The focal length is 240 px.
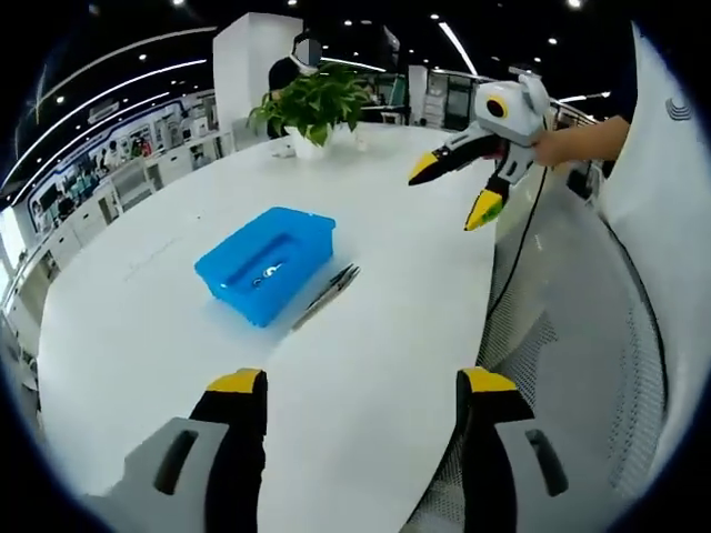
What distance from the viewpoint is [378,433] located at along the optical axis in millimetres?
160

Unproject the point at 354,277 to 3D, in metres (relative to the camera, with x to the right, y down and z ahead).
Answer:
(-0.006, 0.012, 0.305)

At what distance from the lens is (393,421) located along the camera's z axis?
0.168 meters

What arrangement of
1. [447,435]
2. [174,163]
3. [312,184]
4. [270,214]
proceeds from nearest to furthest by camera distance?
[447,435]
[270,214]
[312,184]
[174,163]

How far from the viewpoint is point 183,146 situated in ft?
6.189

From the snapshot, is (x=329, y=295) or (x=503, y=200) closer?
(x=503, y=200)

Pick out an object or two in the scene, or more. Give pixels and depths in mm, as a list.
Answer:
- container (266, 261): 325 mm

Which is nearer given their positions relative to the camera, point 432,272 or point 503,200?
point 503,200

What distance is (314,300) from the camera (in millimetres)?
273

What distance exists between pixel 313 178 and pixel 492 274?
0.493 metres

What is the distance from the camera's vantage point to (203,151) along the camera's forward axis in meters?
3.022

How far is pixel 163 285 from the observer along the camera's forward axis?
11.25 inches

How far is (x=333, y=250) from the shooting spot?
13.73 inches

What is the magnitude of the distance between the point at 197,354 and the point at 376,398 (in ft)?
0.663

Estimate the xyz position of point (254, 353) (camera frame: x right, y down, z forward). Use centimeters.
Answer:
(-11.0, 9.0, 21.7)

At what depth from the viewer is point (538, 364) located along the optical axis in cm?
16.7

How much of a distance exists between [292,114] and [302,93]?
8.4cm

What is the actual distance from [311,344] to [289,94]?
2.384 feet
